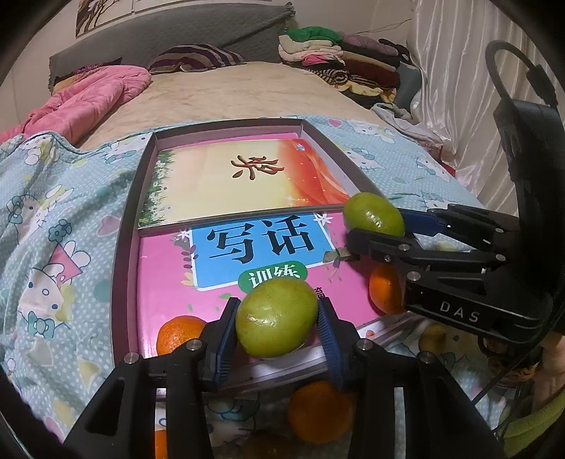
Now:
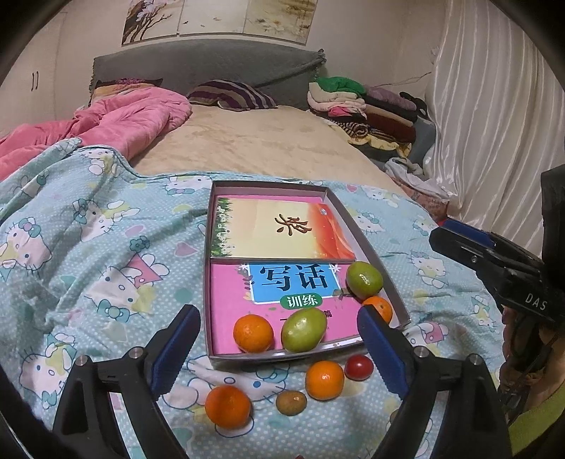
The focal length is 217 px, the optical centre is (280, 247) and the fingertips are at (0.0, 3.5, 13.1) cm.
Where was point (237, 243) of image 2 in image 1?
[175, 201]
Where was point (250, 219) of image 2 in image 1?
[197, 167]
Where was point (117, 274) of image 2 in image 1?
[40, 276]
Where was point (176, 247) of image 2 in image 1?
[99, 224]
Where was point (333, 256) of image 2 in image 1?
[318, 201]
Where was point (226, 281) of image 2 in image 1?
[158, 260]
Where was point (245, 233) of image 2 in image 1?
[187, 186]
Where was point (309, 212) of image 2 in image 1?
[280, 148]
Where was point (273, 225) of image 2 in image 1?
[227, 171]
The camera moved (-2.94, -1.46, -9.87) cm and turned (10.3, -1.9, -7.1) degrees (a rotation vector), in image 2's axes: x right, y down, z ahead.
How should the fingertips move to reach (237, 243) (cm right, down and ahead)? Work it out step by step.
Match in image 1: (175, 201)
Lens distortion: too large to triangulate
Depth ≈ 28.7 cm
Right of the camera = (x − centre x) × depth ÷ focal length = (237 − 280) × 28.7 ÷ 217 = -5.7 cm
Down from the camera = (y − centre y) × depth ÷ focal length = (243 − 247) × 28.7 ÷ 217 = -0.5 cm
From the fingertips = (right, down, depth) − fingertips = (-5.7, -0.5, 28.7) − (0.0, 3.5, 13.1) = (-5.7, -4.0, 15.6) cm
Would closing now pinch that exact spot? no
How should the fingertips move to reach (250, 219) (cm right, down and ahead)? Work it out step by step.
Match in image 1: (197, 167)
Lens distortion: too large to triangulate
Depth ≈ 32.9 cm
Right of the camera = (x − centre x) × depth ÷ focal length = (250 − 280) × 32.9 ÷ 217 = -4.5 cm
Down from the camera = (y − centre y) × depth ÷ focal length = (219 − 247) × 32.9 ÷ 217 = -4.2 cm
From the fingertips = (right, down, depth) − fingertips = (-4.5, -4.2, 32.9) − (0.0, 3.5, 13.1) = (-4.5, -7.7, 19.8) cm
Would closing now pinch that exact spot? no
